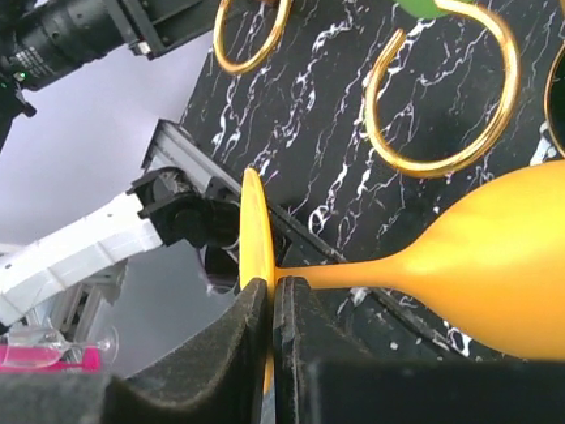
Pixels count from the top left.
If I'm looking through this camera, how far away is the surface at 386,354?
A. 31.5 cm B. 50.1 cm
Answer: B
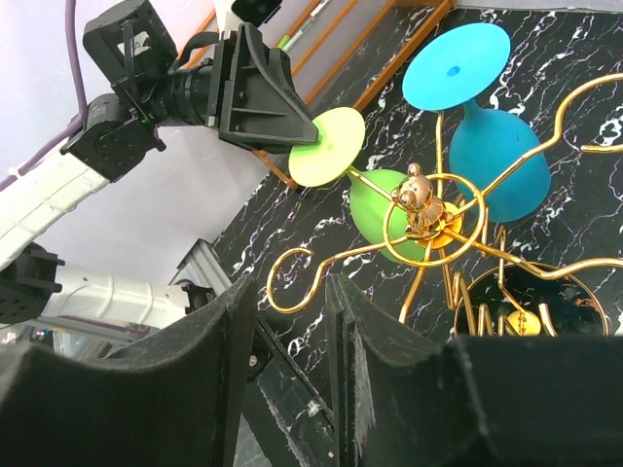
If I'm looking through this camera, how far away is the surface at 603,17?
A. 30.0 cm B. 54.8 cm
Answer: B
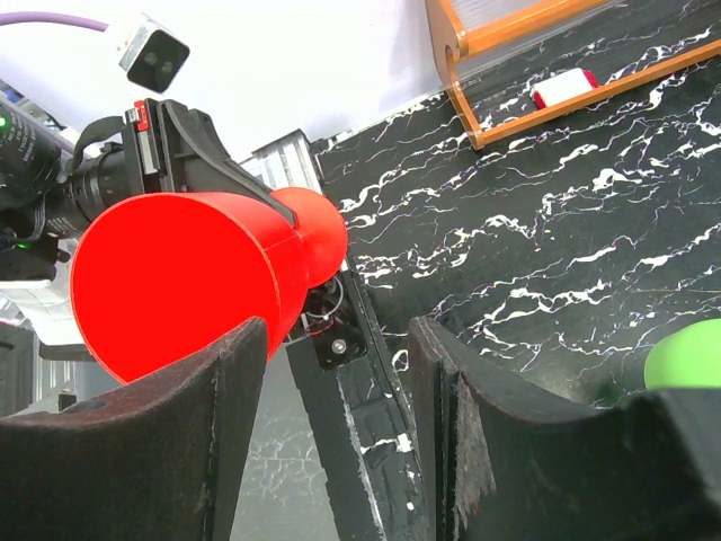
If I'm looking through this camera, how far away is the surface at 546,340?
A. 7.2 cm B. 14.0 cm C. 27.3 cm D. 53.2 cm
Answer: D
